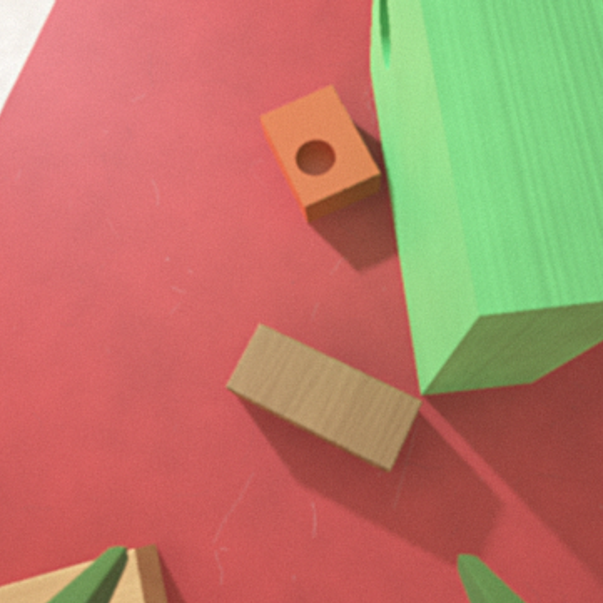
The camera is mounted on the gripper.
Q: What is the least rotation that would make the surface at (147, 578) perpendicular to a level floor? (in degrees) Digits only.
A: 1
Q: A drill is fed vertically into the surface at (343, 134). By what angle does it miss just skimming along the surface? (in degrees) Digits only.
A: 90
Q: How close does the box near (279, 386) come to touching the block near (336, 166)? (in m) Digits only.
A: 0.068
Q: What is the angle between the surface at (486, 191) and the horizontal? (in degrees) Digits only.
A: 0
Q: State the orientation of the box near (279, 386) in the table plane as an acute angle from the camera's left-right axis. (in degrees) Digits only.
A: 27
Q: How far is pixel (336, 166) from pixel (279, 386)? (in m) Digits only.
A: 0.123
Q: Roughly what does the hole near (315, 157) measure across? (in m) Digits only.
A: 0.022
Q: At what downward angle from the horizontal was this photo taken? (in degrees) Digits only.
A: 72
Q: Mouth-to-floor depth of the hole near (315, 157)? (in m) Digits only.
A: 0.012
